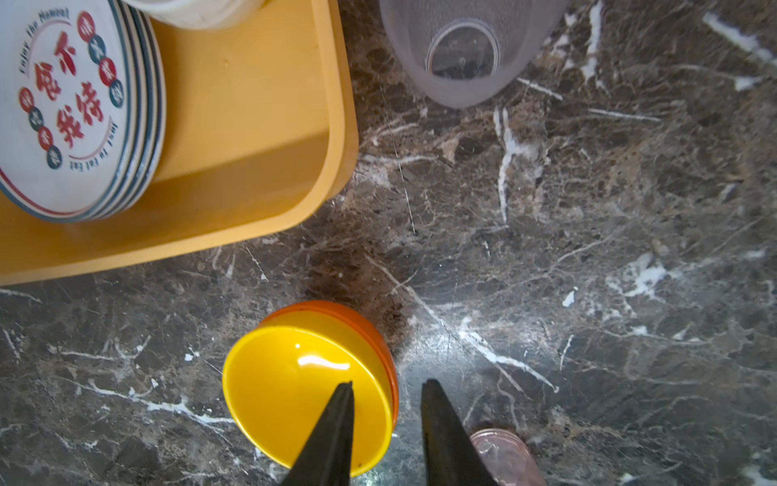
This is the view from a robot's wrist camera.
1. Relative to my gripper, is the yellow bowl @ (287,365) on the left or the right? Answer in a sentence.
That's left.
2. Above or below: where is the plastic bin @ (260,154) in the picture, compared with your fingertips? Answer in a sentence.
In the picture, the plastic bin @ (260,154) is above the fingertips.
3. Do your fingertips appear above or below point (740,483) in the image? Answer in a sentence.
In the image, the fingertips are above point (740,483).
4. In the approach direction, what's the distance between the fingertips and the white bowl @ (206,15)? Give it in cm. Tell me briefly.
Still 13 cm.
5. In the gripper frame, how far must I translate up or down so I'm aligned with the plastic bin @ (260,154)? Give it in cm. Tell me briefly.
5 cm up in the tool frame.
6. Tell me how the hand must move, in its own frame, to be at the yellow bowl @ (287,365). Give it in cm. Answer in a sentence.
Shift 7 cm left, 8 cm down and 8 cm forward.
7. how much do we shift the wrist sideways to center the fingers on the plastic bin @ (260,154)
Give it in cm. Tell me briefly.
Close to 10 cm left.
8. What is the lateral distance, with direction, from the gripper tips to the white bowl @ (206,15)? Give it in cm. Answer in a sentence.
It's 10 cm left.
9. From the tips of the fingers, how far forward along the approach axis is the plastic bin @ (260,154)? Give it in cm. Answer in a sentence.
The plastic bin @ (260,154) is 16 cm ahead.
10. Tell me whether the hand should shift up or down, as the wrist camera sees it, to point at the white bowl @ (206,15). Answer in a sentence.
Nudge it up.
